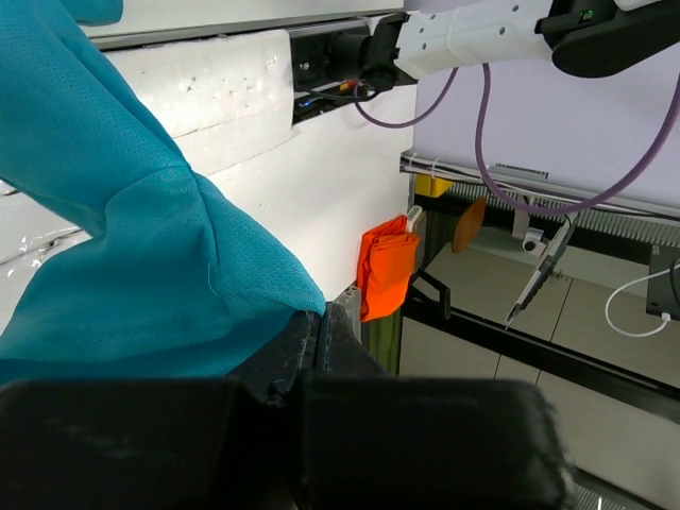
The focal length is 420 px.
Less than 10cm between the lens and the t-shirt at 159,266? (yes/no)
no
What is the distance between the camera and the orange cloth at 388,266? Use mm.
966mm
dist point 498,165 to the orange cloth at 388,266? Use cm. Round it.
32cm
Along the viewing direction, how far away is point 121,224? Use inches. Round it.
6in
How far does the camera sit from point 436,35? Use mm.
499mm
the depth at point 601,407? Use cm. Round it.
319cm
